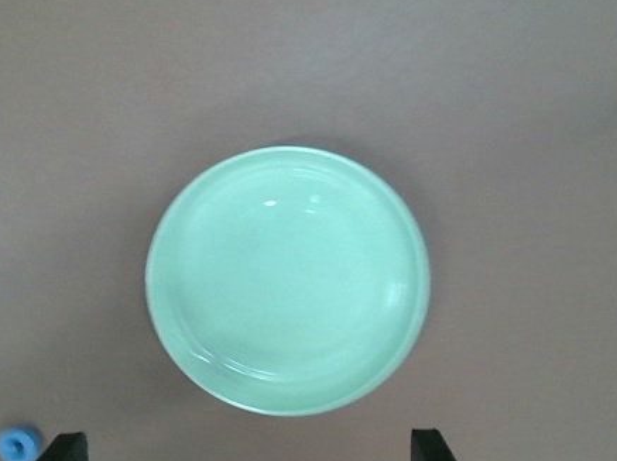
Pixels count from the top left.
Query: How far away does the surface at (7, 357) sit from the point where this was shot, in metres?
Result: 0.410
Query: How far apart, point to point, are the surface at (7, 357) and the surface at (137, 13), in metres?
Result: 0.276
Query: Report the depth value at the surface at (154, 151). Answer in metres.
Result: 0.388
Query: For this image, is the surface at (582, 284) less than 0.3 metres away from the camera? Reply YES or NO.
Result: NO
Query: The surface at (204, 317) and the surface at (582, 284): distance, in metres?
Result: 0.288
